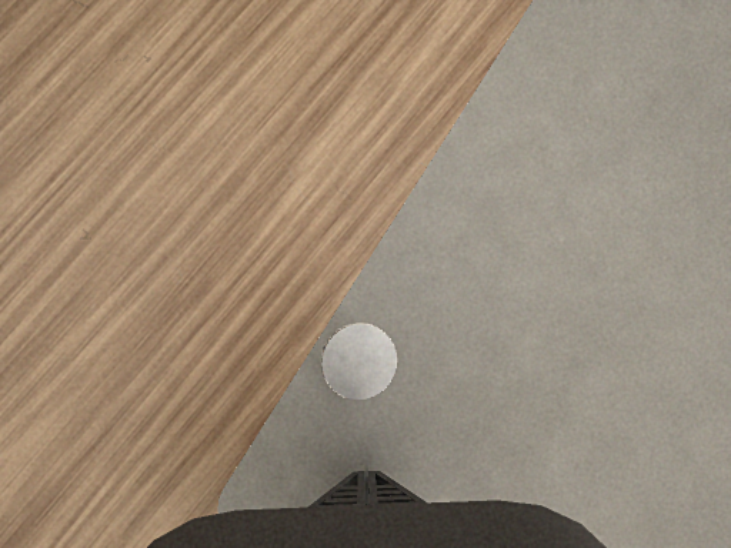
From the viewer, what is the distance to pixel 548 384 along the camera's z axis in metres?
0.140

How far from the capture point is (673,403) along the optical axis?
0.147m

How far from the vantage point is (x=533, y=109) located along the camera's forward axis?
0.451ft

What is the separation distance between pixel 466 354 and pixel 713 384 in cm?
7.6

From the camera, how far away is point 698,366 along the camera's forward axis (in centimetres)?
14.9

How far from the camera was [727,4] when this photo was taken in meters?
0.148

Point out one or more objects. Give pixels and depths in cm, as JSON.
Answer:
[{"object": "coin", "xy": [359, 361], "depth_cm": 12.8}]

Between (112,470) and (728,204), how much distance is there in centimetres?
17.9

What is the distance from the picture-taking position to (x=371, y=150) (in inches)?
5.11

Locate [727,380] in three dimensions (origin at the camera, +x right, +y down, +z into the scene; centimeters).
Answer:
(10.5, 3.1, 15.1)

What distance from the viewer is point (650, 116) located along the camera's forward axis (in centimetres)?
14.4

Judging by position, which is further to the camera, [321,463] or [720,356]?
[720,356]

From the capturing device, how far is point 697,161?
14.7 cm

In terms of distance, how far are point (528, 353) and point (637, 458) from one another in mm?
46

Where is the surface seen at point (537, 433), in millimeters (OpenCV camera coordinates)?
(46, 43, 140)

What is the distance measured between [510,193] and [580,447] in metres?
0.072
